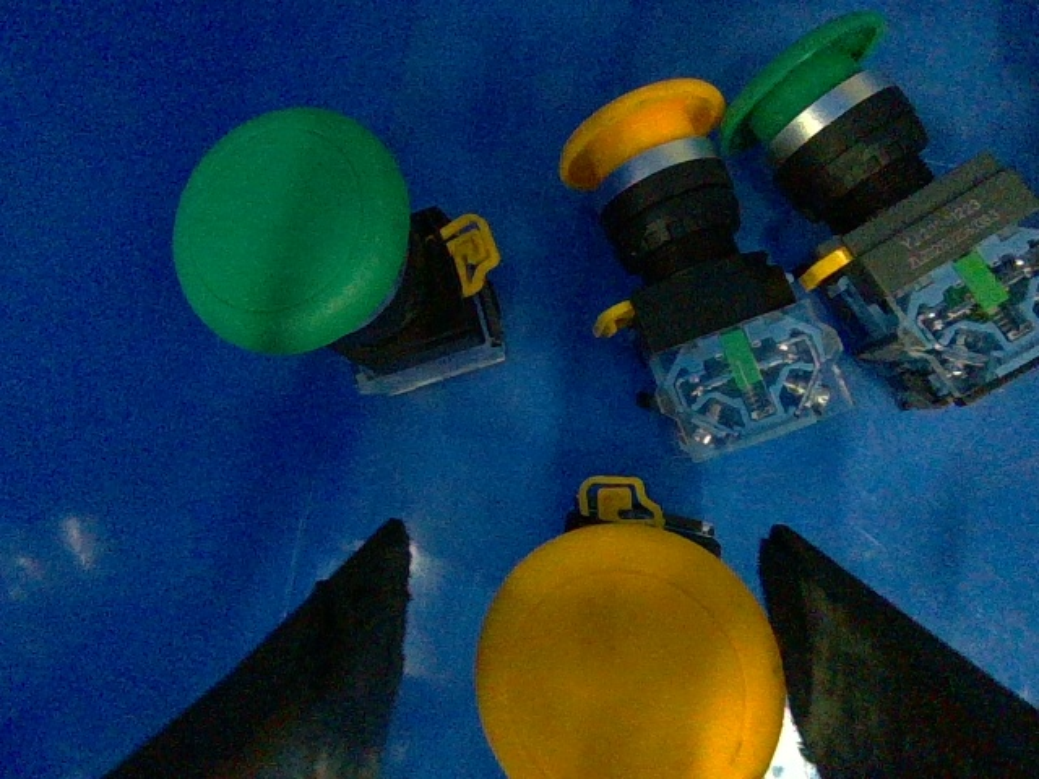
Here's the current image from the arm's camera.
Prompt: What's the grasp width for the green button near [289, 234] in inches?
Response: 1.4 inches

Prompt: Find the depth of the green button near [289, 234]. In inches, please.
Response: 3.7 inches

